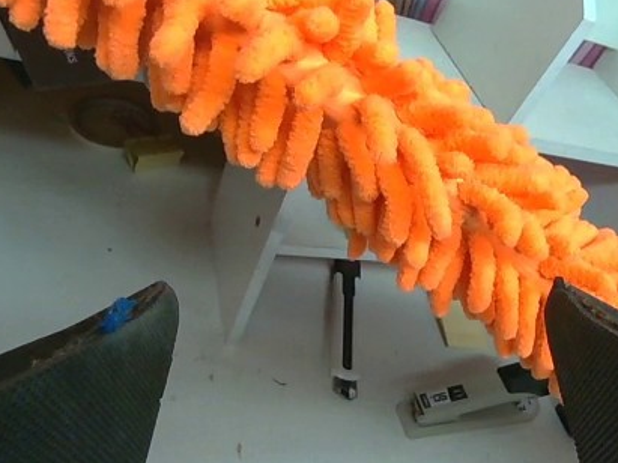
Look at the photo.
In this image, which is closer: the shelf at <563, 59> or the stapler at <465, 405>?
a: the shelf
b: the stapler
a
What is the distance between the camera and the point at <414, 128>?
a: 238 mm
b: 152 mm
b
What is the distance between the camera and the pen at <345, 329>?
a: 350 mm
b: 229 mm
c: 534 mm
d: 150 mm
c
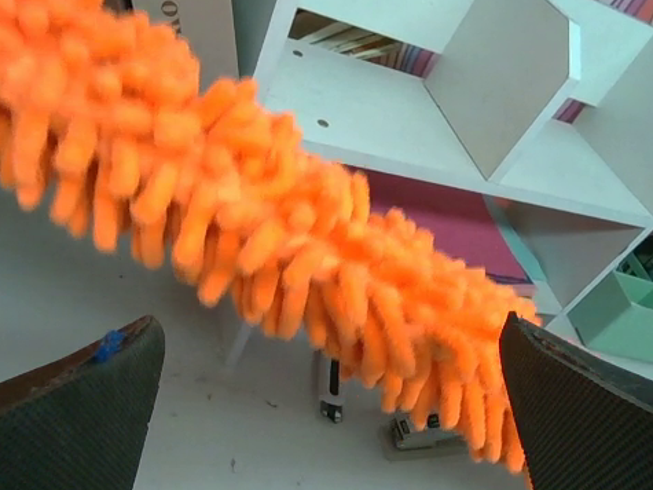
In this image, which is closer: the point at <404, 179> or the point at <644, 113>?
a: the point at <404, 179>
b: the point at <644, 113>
b
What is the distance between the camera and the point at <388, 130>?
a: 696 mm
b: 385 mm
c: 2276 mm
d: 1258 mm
b
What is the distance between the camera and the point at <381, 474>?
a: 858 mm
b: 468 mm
b
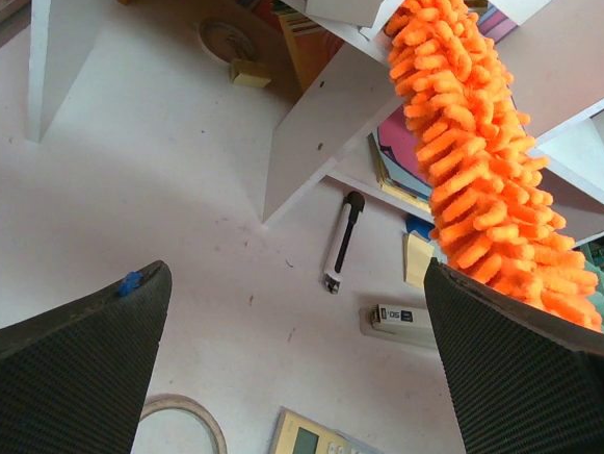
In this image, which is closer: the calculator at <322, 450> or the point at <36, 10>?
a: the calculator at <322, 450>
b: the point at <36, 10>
b
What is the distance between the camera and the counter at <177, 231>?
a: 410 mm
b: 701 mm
a
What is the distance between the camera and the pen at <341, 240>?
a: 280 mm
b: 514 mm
b
